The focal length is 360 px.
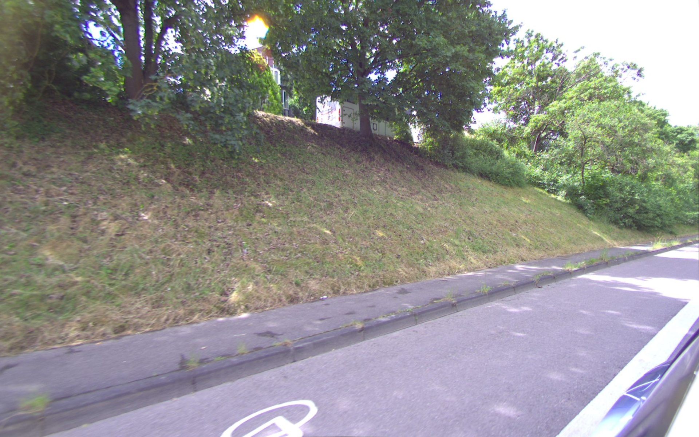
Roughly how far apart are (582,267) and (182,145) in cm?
1104

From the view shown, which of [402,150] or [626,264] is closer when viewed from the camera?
[626,264]

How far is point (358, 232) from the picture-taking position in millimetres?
8386

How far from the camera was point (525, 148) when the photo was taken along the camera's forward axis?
95.0 feet

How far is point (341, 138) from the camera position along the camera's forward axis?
16.0 meters

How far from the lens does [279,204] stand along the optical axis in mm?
8540

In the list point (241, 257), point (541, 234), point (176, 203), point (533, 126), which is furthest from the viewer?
point (533, 126)

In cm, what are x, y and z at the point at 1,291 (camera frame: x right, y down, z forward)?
(-383, 83, 403)

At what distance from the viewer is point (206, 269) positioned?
18.1 feet

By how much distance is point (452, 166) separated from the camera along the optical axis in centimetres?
1961

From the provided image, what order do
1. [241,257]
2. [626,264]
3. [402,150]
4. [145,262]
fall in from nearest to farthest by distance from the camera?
[145,262]
[241,257]
[626,264]
[402,150]

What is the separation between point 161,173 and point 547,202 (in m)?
18.4

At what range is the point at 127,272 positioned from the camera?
4.95 metres

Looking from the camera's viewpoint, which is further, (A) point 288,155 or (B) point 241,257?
(A) point 288,155

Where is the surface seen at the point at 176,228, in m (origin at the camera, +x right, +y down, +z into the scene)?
(-2.95, 0.23, 6.31)

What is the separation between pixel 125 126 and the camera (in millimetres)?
9497

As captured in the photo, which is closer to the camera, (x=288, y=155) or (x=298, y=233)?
(x=298, y=233)

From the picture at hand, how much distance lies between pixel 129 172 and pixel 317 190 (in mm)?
4553

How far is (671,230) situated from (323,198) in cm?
2804

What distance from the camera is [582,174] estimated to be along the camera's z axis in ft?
72.0

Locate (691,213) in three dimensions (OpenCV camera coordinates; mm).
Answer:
(27785, -36, 29009)

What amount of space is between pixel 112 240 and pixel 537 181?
25.2m

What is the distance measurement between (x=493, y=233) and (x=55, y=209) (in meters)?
10.9
